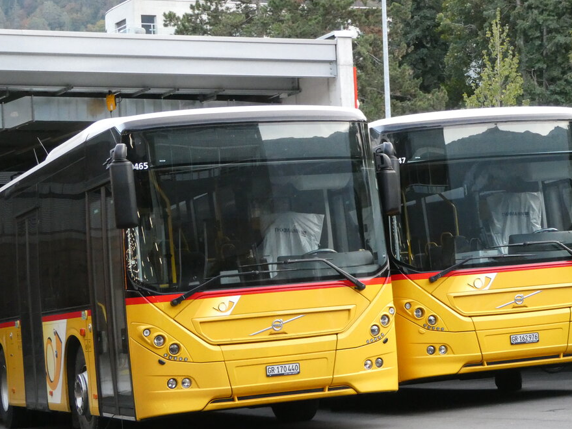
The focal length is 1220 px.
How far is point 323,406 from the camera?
1541 centimetres

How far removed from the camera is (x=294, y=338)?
11.1 metres

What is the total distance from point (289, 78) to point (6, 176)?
15.9 metres

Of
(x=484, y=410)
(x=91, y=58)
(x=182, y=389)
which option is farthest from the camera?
(x=91, y=58)

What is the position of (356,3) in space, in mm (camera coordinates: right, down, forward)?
(3537, -10574, 61203)

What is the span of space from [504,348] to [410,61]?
55.4m

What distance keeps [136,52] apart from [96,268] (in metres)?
8.86

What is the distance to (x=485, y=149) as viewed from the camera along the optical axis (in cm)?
1327

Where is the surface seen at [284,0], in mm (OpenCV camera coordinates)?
(-72, -9701, 55518)

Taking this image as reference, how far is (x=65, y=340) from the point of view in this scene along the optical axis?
13.0 meters

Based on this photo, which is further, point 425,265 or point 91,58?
point 91,58

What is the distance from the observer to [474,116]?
43.6 feet

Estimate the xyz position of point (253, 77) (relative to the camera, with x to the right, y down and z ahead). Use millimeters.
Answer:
(-567, -2411, 21522)

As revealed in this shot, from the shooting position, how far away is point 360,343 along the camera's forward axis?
11.3 m

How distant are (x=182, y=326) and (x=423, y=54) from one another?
190 feet

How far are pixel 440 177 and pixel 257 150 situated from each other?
2.78m

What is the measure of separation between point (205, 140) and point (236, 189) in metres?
0.54

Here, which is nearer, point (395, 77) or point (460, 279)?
point (460, 279)

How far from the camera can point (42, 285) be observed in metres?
13.8

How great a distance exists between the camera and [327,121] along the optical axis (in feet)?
37.9

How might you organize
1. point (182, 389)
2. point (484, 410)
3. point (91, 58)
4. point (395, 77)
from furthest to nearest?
point (395, 77) > point (91, 58) > point (484, 410) > point (182, 389)

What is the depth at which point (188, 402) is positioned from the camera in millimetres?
10799

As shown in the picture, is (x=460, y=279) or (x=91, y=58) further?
(x=91, y=58)
